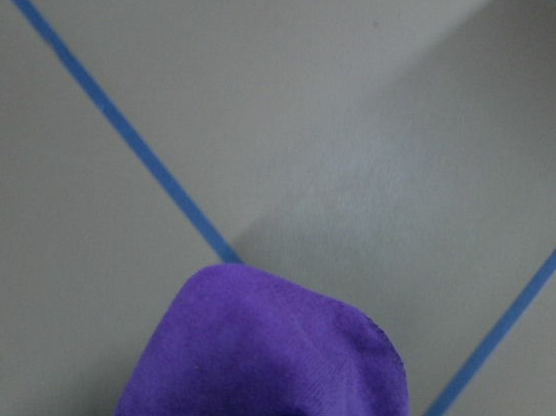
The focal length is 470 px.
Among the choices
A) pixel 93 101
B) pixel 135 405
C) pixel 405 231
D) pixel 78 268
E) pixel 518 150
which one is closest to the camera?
pixel 135 405

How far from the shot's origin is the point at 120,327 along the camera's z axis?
277mm

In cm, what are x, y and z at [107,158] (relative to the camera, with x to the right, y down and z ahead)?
(-11.1, -3.2, 30.1)

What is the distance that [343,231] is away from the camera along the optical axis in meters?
0.327

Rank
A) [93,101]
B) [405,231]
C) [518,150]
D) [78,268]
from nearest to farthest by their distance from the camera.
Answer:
1. [78,268]
2. [93,101]
3. [405,231]
4. [518,150]

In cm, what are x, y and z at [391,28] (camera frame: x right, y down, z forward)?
(9.4, -15.0, 38.6)

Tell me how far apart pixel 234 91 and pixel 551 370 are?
0.990 ft

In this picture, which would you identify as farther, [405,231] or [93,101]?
[405,231]

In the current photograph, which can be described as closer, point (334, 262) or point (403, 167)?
point (334, 262)

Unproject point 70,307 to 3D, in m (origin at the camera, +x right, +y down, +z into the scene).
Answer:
(-0.122, 0.058, 0.274)

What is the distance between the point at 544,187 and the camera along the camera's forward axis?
0.378m

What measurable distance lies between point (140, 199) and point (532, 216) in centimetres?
29.5

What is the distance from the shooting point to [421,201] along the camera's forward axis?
13.70 inches

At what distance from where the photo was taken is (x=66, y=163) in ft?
0.964

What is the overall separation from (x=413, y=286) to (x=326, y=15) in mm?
223

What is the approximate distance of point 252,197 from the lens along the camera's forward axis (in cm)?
31.8

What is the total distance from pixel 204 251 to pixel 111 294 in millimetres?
61

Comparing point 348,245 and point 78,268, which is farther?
point 348,245

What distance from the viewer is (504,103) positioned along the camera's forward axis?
39.2 cm

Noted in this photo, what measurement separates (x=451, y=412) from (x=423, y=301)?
0.237 ft

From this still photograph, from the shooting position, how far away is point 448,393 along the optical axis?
31.3 centimetres

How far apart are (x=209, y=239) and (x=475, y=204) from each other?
0.671ft

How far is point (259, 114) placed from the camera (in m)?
0.335
